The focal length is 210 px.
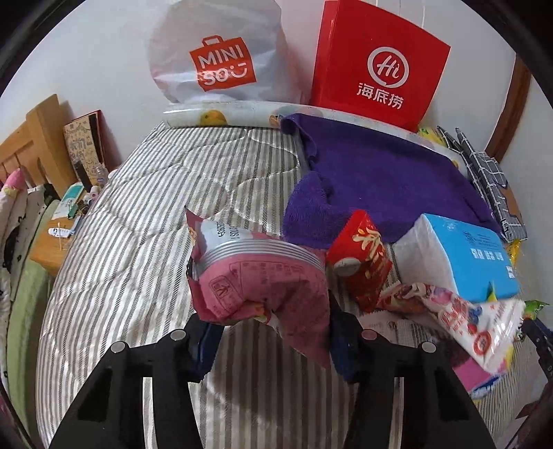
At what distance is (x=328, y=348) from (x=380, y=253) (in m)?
0.079

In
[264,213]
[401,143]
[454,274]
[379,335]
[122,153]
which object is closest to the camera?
[379,335]

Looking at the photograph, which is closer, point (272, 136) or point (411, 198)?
point (411, 198)

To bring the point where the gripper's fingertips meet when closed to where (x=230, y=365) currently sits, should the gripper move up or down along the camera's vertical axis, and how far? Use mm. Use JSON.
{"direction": "down", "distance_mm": 44}

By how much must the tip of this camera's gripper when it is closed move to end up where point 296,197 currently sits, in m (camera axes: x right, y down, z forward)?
(0.019, -0.069, 0.035)

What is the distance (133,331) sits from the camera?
0.117 meters

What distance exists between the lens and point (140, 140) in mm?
471

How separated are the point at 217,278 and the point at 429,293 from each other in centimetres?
13.4

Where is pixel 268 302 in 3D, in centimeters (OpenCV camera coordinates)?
(-0.2, 2.3, 7.7)

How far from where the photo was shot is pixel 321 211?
0.513ft

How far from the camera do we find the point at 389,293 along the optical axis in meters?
0.149

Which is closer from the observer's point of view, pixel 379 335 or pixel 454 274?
pixel 379 335

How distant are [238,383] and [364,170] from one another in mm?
278

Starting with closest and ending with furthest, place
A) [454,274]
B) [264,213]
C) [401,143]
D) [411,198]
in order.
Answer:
[454,274] < [264,213] < [411,198] < [401,143]

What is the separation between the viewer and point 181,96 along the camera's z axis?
0.877ft

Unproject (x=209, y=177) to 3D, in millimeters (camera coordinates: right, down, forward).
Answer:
(-71, -71, 225)

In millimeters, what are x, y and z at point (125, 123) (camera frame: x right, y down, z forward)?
(-413, -326, 420)

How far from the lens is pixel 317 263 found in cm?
8.9

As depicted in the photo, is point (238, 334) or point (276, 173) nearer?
point (238, 334)

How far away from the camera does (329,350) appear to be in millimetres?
87

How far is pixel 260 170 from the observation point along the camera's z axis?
23.8 centimetres

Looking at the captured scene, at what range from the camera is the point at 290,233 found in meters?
0.172

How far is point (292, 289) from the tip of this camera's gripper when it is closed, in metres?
0.056

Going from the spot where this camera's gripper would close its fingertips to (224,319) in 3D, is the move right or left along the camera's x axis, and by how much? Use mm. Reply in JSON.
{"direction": "left", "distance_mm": 17}

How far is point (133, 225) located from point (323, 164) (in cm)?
22.8

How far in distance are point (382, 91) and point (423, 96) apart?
3.66 inches

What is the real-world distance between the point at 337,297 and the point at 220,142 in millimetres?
251
